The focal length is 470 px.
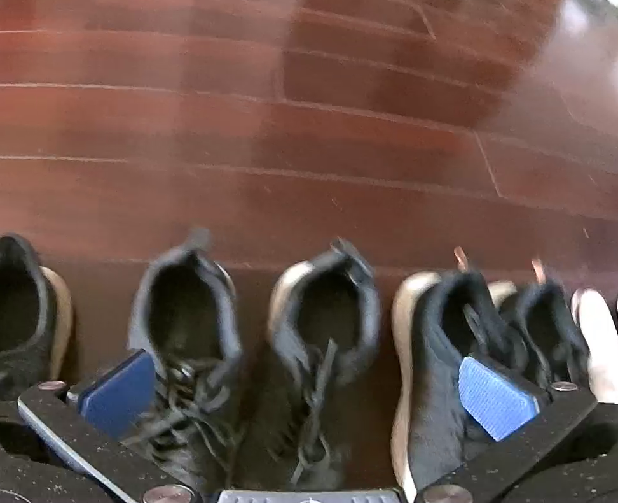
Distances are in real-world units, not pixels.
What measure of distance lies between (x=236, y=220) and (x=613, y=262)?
0.585 meters

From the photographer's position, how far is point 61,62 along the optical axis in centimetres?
54.5

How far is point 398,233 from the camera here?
1.836 ft

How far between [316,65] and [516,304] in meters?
0.431

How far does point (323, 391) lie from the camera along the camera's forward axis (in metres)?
0.357

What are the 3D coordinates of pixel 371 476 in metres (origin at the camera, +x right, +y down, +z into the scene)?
(0.058, 0.209, 0.415)

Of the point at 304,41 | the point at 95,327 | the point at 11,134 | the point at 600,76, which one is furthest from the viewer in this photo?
the point at 600,76

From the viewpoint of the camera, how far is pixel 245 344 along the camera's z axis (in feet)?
1.453

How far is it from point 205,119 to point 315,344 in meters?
0.316

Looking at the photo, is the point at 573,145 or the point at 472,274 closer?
the point at 472,274

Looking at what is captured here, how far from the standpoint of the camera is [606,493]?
0.055 meters

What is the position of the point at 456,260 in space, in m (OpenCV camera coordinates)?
(0.177, 0.010, 0.565)

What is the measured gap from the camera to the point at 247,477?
1.129ft

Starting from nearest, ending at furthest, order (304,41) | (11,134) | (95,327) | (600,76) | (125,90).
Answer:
(95,327)
(11,134)
(125,90)
(304,41)
(600,76)

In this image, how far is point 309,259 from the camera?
20.01 inches

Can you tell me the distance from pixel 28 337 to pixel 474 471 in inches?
14.58

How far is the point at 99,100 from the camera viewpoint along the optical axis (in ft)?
1.745

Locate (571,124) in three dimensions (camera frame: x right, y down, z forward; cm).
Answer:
(50.6, -24.4, 81.2)

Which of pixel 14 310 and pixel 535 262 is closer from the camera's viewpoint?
pixel 14 310

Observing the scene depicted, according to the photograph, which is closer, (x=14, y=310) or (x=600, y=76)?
(x=14, y=310)

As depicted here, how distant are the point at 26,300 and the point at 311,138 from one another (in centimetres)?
38.3

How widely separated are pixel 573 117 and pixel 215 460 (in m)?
0.876

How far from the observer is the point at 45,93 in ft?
1.689
